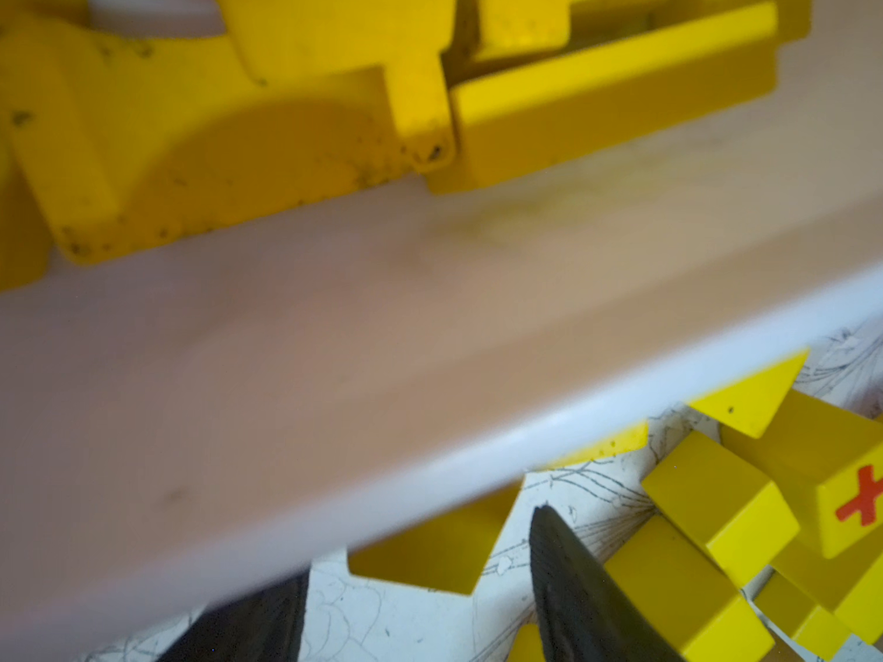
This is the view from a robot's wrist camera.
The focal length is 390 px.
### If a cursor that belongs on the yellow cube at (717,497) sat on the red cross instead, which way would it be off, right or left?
right

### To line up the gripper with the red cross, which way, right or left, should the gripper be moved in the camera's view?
right

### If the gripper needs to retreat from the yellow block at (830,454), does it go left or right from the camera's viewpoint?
left

